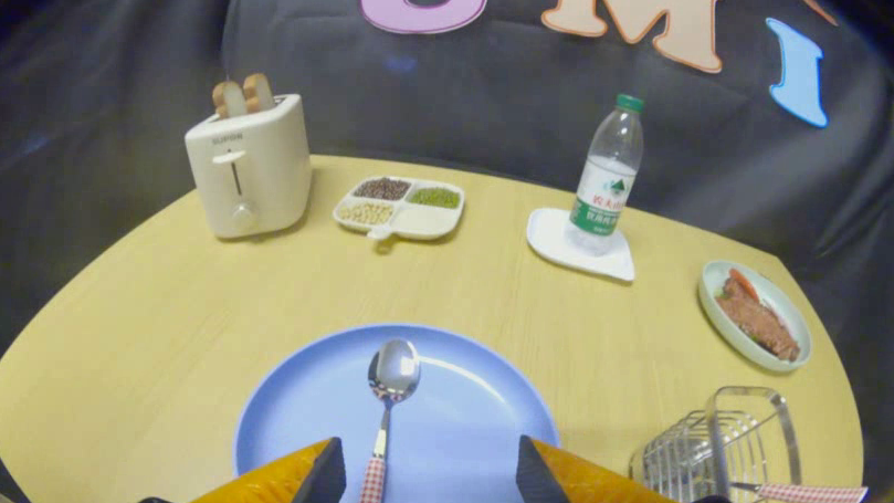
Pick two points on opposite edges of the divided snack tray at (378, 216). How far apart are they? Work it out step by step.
Physical size ≈ 17.0 cm
Edge pixels: (334, 207), (463, 207)
Size in pixels = 463 − 334 = 129 px
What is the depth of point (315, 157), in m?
0.628
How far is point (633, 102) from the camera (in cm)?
28.8
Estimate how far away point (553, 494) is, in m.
0.100
